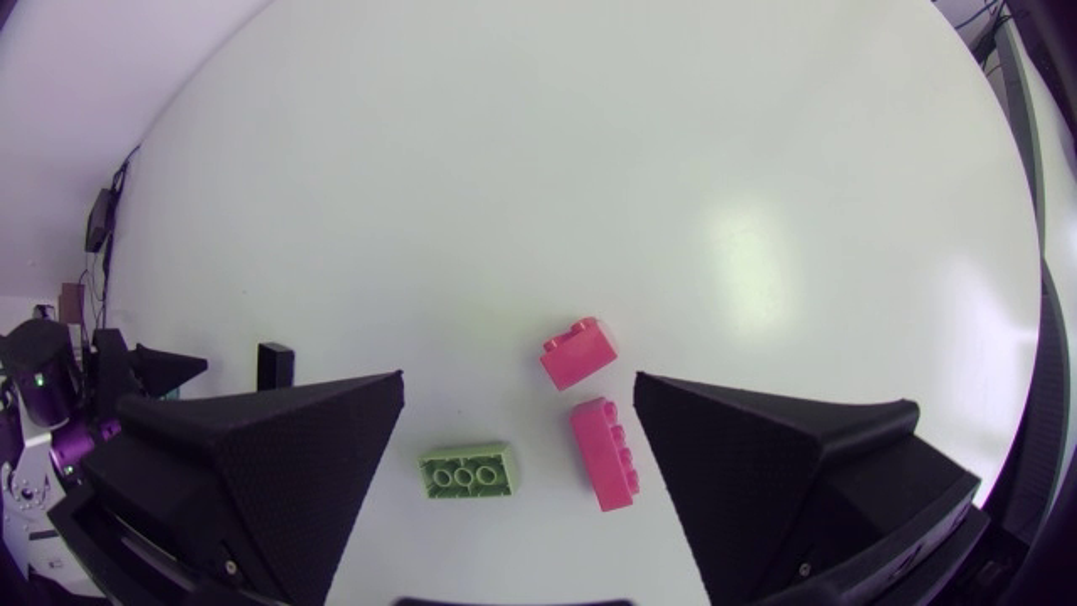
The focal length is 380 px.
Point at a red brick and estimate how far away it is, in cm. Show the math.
Location: (578, 352)
Edge pixels: (547, 371), (604, 335)
Size in pixels = sqrt((604 - 547)^2 + (371 - 335)^2) = 67 px
True size: about 3.1 cm
Distance = focal length * true size / size in pixels = 380 * 3.1 / 67 = 17.6 cm
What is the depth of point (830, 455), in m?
0.04
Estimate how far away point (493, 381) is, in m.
0.24
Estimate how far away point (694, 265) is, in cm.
21.7
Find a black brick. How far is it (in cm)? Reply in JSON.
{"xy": [275, 364], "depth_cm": 26.9}
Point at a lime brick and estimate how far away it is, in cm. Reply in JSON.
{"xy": [468, 475], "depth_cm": 22.7}
